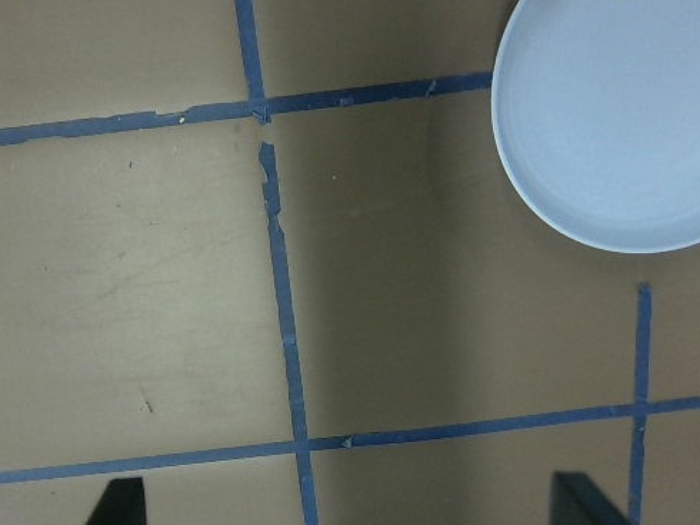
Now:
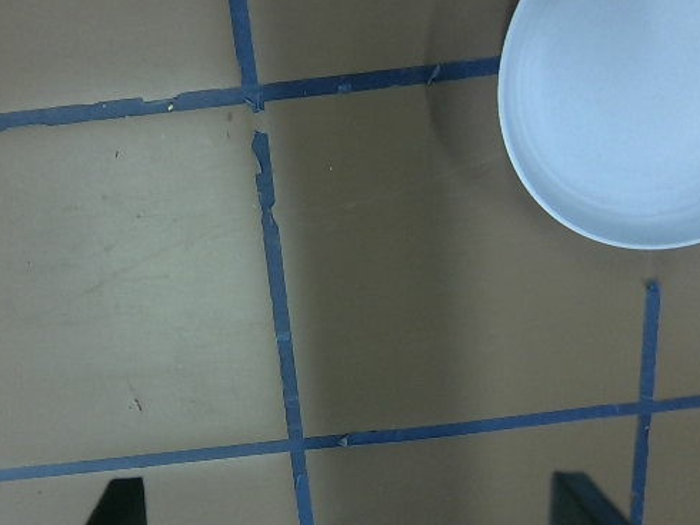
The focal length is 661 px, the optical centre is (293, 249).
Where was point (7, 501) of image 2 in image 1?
[21, 502]
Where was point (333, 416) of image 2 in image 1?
[337, 418]
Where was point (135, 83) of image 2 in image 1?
[148, 97]
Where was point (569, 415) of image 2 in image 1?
[566, 417]
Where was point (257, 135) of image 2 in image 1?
[264, 146]
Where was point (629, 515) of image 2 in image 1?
[627, 516]
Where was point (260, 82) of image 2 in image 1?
[267, 96]
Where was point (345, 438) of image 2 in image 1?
[348, 439]
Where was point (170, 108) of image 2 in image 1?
[182, 120]
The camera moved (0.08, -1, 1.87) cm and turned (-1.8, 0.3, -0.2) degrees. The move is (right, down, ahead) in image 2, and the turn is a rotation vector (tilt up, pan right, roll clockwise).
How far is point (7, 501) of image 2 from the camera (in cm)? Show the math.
Match in image 1: (21, 502)
Lens distortion: small
With the camera's turn undone = (21, 502) rotated by (1.8, -0.3, 0.2) degrees = (19, 478)
Parallax in y = 478 - 501 = -23 px
Pixels from centre = 478 - 249 = 229 px
Depth = (focal length * move down - pixels from centre * move ahead) / parallax = (661 * (-1) - 229 * 1.87) / (-23) = (-661 - 428.23) / (-23) = -1089.23 / (-23) = 47.4 cm
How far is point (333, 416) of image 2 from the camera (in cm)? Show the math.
Match in image 1: (337, 418)
Lens distortion: small
With the camera's turn undone = (337, 418) rotated by (1.8, -0.3, 0.2) degrees = (333, 396)
Parallax in y = 396 - 416 = -20 px
Pixels from centre = 396 - 249 = 147 px
Depth = (focal length * move down - pixels from centre * move ahead) / parallax = (661 * (-1) - 147 * 1.87) / (-20) = (-661 - 274.89) / (-20) = -935.89 / (-20) = 46.8 cm
